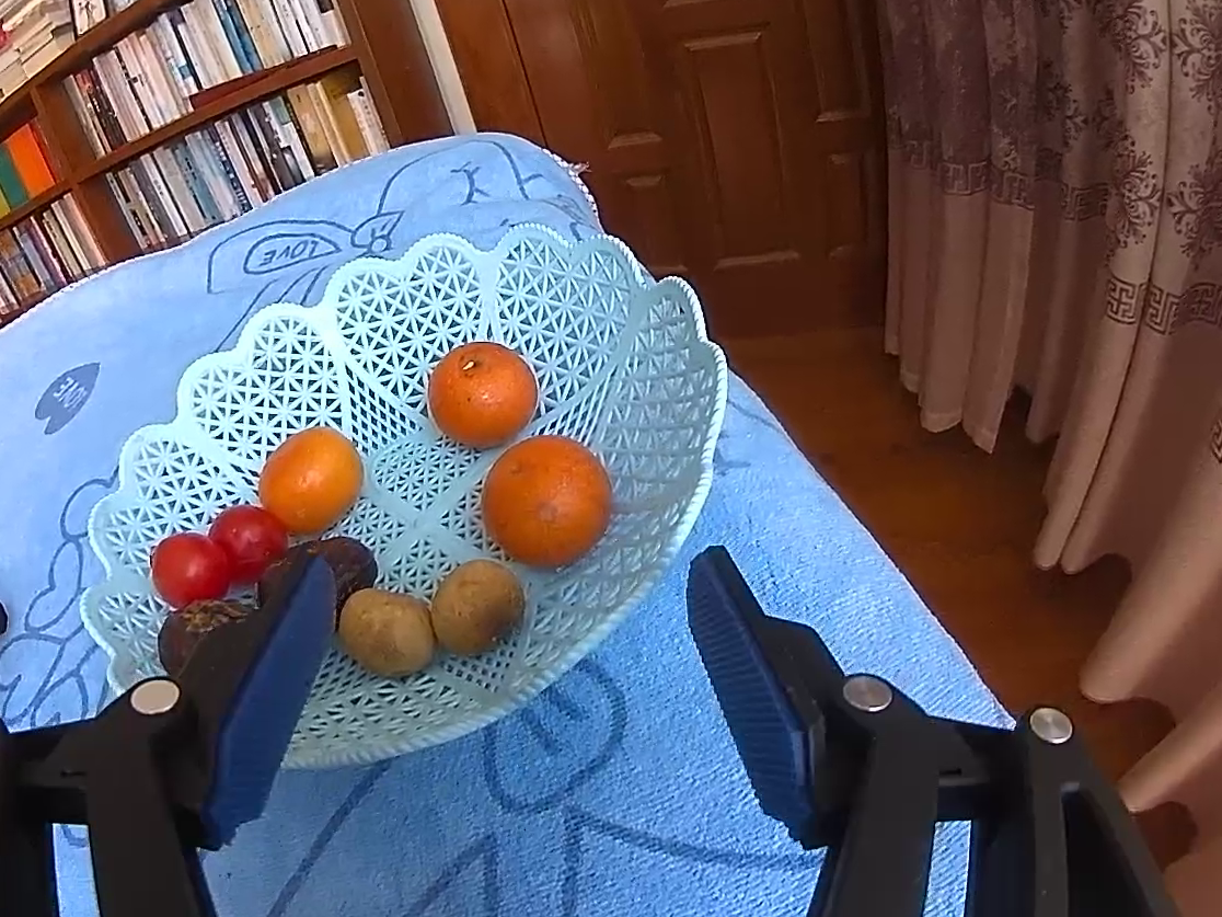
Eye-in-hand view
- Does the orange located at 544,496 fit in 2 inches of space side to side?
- Yes.
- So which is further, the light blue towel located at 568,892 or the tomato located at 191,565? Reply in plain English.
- Between the tomato located at 191,565 and the light blue towel located at 568,892, the one that lies farther from the camera is the tomato.
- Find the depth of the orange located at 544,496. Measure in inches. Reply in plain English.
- The z-distance from the camera to the orange located at 544,496 is 7.2 inches.
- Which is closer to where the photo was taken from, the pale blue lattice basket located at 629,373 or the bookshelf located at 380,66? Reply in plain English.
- Between the pale blue lattice basket located at 629,373 and the bookshelf located at 380,66, the one that comes first in depth is the pale blue lattice basket.
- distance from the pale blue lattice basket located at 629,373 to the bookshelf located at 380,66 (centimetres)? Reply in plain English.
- The estimated distance from the bookshelf located at 380,66 to the pale blue lattice basket located at 629,373 is 101.2 centimetres.
